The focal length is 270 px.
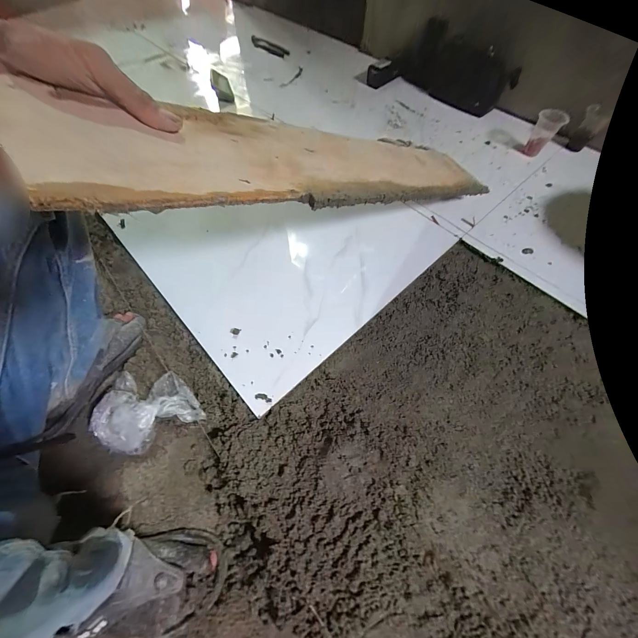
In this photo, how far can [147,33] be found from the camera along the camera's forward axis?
138.6 cm

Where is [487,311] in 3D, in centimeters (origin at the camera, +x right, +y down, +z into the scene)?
(34.7, -1.6, 56.1)

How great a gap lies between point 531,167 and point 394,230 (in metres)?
0.443

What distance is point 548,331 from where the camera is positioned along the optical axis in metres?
0.538

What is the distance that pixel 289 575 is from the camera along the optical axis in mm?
368

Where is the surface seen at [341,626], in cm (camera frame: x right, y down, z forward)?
(2.9, 39.5, 34.9)

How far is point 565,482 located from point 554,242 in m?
0.507

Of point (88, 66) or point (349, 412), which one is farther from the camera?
point (349, 412)

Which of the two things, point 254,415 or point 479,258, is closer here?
point 254,415

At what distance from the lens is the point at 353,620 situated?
0.348 metres

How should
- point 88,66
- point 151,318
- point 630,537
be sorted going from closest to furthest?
point 88,66, point 630,537, point 151,318

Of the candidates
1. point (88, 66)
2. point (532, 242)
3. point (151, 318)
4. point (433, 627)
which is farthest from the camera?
point (532, 242)

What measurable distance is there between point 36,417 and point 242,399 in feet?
0.892

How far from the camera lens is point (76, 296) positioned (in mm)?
394

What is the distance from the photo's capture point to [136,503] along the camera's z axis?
1.419 feet

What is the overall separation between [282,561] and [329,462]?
13.8 centimetres

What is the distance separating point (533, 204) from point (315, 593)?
906 mm

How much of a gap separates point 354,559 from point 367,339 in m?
0.338

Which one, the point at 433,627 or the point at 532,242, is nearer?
the point at 433,627

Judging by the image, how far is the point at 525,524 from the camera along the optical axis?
39.4 cm

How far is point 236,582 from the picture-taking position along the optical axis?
1.275 ft

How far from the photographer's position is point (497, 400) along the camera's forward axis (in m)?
0.477

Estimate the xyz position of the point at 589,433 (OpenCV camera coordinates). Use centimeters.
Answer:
(44.8, 19.0, 45.0)
